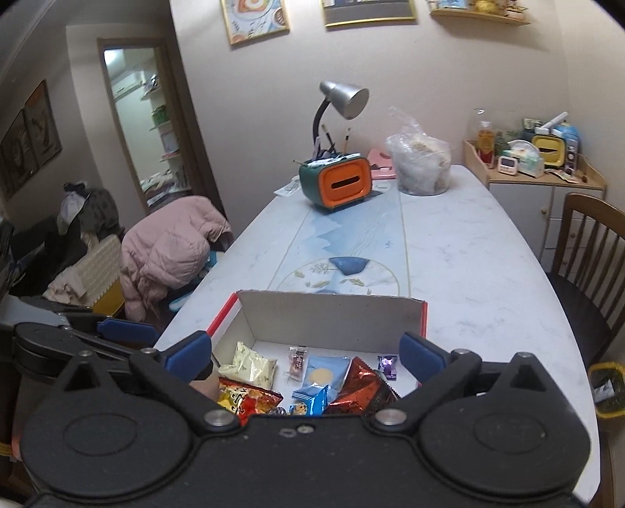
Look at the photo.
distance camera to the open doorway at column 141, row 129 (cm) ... 294.5
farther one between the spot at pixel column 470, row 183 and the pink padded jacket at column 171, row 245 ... pink padded jacket at column 171, row 245
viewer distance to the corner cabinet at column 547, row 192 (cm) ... 77.8
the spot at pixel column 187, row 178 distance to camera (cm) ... 306.2
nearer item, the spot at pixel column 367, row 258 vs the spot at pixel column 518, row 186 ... spot at pixel column 367, row 258
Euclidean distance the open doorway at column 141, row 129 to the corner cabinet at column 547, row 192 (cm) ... 396.4
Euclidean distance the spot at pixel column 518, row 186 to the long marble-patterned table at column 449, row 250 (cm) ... 54.4
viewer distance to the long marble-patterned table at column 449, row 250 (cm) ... 60.1
